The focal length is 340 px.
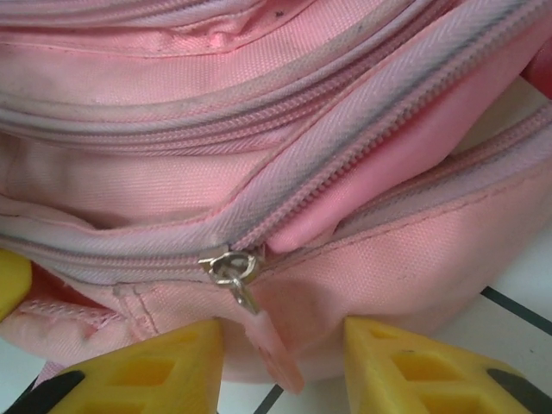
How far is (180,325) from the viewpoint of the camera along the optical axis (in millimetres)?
92

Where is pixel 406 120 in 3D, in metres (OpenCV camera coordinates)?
(0.027, -0.018, 0.069)

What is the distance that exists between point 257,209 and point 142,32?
6.3 cm

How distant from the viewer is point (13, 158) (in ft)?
0.341

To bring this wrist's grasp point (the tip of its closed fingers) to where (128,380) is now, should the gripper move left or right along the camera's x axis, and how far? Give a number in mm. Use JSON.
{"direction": "left", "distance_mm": 32}

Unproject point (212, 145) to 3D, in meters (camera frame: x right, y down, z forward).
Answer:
(-0.016, -0.017, 0.086)

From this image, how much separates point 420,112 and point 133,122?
0.067 metres

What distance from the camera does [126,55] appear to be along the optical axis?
0.095 meters

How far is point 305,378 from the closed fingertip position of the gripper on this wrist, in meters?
0.026

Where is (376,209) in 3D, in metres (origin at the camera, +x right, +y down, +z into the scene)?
(0.025, 0.000, 0.085)

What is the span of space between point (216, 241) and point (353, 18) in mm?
61

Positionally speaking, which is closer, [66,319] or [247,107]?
[247,107]

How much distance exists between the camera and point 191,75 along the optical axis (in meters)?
0.087

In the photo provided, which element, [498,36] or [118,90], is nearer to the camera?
[498,36]

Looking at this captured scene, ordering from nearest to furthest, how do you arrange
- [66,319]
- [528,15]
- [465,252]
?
1. [528,15]
2. [465,252]
3. [66,319]

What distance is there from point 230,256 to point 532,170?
0.242ft

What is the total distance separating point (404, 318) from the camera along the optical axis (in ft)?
0.308

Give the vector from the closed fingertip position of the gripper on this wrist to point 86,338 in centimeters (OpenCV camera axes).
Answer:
(-6.2, 0.6, 1.4)

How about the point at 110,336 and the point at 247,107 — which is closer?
the point at 247,107

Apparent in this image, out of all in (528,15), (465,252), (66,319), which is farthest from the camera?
(66,319)

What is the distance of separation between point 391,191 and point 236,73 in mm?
48

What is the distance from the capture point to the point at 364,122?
0.219 ft

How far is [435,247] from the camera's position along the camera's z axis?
83mm

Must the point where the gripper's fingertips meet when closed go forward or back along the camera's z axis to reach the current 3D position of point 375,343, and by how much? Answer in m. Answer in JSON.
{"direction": "back", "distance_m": 0.020}

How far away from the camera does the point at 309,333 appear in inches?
3.58

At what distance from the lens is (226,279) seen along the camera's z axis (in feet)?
0.242

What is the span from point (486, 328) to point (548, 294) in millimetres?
23
